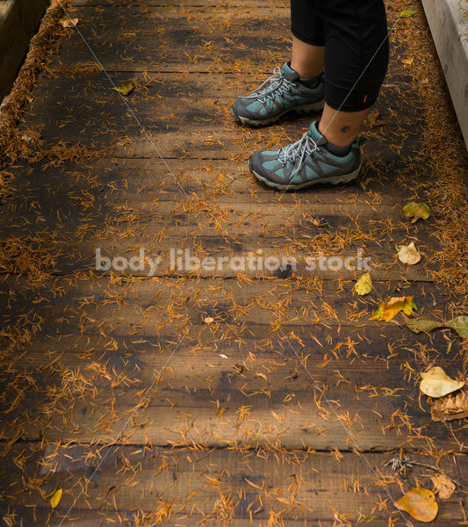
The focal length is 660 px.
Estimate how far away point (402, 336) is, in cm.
135.3
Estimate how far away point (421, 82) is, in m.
1.832
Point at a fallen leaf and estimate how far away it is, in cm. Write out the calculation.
Position in the image: (394, 308)
Opposite edges: (369, 319), (414, 302)
Apparent span = sqrt((414 - 369)^2 + (319 - 302)^2) = 48 px
Actual span: about 10.0 cm
Depth = focal length * actual span / apparent span = 660 * 10.0 / 48 = 137.5 cm
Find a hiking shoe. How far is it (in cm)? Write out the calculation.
Position in the image: (306, 163)
Opposite edges: (249, 168), (361, 159)
Apparent span = sqrt((361 - 249)^2 + (168 - 159)^2) = 112 px
Actual span: about 26.2 cm
Depth = focal length * actual span / apparent span = 660 * 26.2 / 112 = 154.4 cm
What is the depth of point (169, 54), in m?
1.950
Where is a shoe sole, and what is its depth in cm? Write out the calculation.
Position in the image: (310, 183)
Opposite edges: (258, 180), (358, 176)
Apparent span = sqrt((358 - 258)^2 + (180 - 176)^2) = 100 px
Actual span: about 23.7 cm
Depth = focal length * actual span / apparent span = 660 * 23.7 / 100 = 156.4 cm
